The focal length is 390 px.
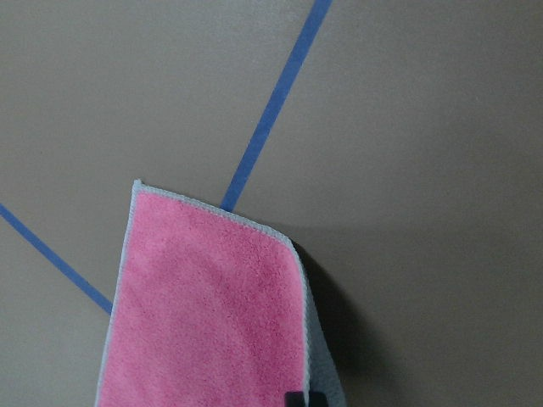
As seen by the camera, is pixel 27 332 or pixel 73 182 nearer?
pixel 73 182

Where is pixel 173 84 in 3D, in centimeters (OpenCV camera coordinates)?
(-7.0, -8.4, 28.0)

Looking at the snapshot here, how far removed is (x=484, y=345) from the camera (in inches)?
8.03

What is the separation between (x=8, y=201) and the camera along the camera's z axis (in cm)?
36.7

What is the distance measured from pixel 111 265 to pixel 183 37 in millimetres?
183

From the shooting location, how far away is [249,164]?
0.257 metres

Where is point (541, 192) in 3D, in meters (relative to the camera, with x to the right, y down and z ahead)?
(0.132, -0.005, 0.191)

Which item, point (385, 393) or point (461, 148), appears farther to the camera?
point (385, 393)

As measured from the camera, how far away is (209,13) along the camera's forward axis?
0.265 m

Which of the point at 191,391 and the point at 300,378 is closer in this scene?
the point at 300,378

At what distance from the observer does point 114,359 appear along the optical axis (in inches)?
12.41

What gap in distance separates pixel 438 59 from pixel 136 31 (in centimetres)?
21.5

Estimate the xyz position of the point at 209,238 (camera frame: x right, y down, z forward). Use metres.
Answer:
(-0.043, 0.025, 0.269)

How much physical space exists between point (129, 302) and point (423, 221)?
0.225 meters

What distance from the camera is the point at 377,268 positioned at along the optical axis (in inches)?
8.87

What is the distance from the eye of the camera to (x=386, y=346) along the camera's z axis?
8.85 inches

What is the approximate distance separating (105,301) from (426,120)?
0.273 meters

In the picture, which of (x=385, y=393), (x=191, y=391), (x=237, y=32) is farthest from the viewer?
(x=191, y=391)

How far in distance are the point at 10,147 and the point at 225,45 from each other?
240 millimetres

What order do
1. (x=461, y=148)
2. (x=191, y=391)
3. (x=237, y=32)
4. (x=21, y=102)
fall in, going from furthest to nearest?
(x=21, y=102) > (x=191, y=391) > (x=237, y=32) > (x=461, y=148)

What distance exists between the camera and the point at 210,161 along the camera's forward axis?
0.884 feet

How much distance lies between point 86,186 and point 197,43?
0.149 meters

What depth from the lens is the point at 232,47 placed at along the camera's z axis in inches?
10.20
